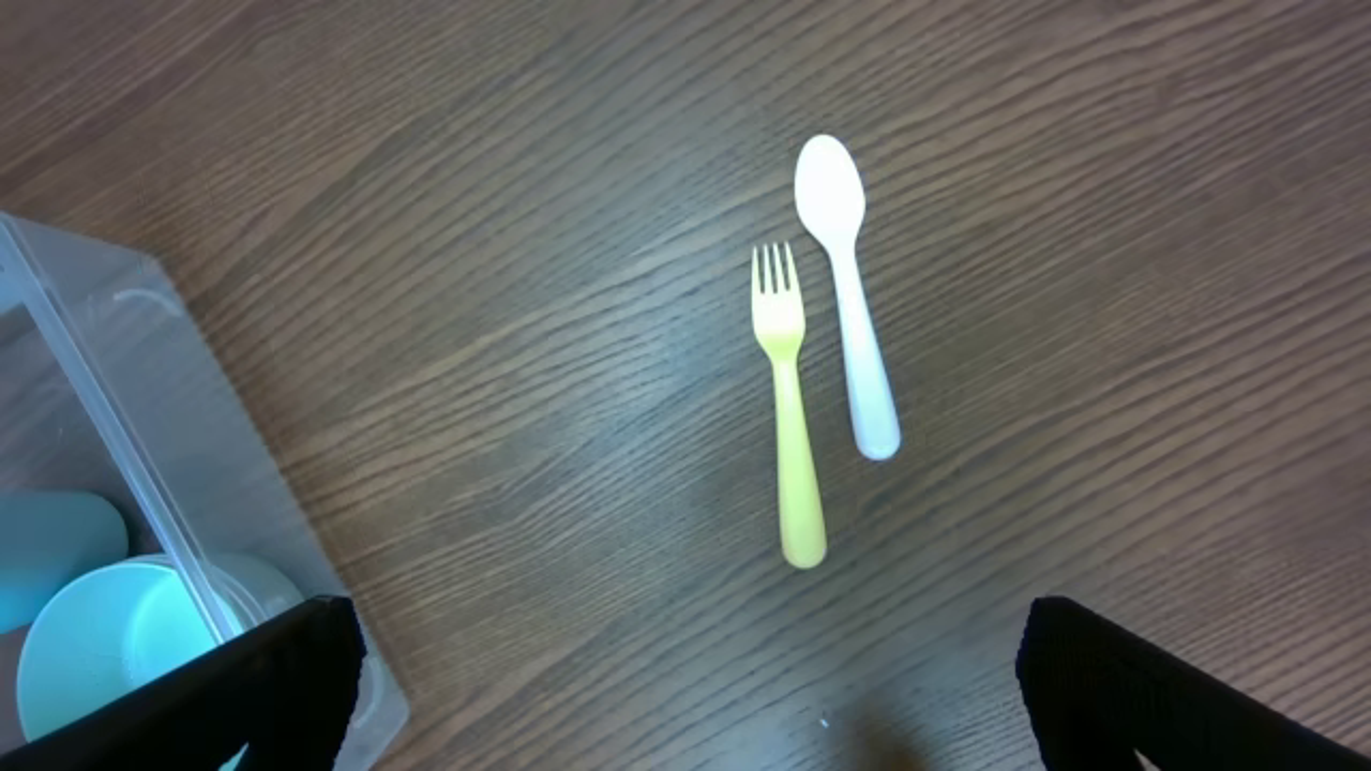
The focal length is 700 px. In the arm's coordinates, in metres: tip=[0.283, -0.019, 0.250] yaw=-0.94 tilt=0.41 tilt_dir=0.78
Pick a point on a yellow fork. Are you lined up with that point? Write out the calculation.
Yellow fork: at (778, 307)
Where the gripper would land: (714, 440)
Offset right in the picture ≈ 0.031 m
Offset up in the picture ≈ 0.068 m
Picture right, in the arm's axes = (cos(yaw), sin(yaw)) = (cos(-0.94), sin(-0.94)) = (0.590, -0.808)
Picture up, in the arm's axes = (-sin(yaw), cos(yaw)) = (0.808, 0.590)
Move = offset right * picture right + offset up * picture up = 0.031 * (0.590, -0.808) + 0.068 * (0.808, 0.590) = (0.073, 0.015) m
New position = tip + move = (0.283, -0.019) + (0.073, 0.015) = (0.356, -0.004) m
Distance to move = sqrt(0.073^2 + 0.015^2) = 0.075 m
Lined up (within 0.02 m)? 0.075 >= 0.02, so no
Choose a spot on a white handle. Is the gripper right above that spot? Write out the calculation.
White handle: at (868, 384)
Where the gripper would land: (714, 440)
Offset right in the picture ≈ 0.075 m
Offset up in the picture ≈ 0.030 m
Picture right, in the arm's axes = (cos(yaw), sin(yaw)) = (cos(-0.94), sin(-0.94)) = (0.590, -0.808)
Picture up, in the arm's axes = (-sin(yaw), cos(yaw)) = (0.808, 0.590)
Move = offset right * picture right + offset up * picture up = 0.075 * (0.590, -0.808) + 0.030 * (0.808, 0.590) = (0.068, -0.043) m
New position = tip + move = (0.283, -0.019) + (0.068, -0.043) = (0.351, -0.062) m
Distance to move = sqrt(0.068^2 + (-0.043)^2) = 0.080 m
Lined up (within 0.02 m)? 0.080 >= 0.02, so no
